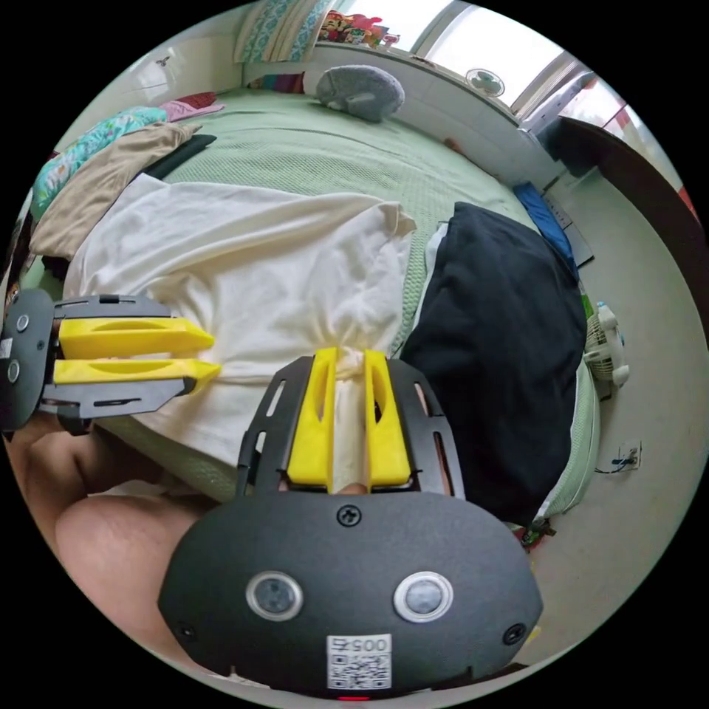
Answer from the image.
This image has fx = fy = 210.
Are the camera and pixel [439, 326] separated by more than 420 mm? No.
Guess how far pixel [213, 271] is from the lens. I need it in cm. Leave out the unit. 18.6
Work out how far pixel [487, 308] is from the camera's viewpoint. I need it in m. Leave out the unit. 0.171
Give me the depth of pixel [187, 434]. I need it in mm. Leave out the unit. 145
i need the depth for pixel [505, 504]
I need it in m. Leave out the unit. 0.153
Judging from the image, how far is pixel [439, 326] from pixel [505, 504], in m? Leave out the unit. 0.203
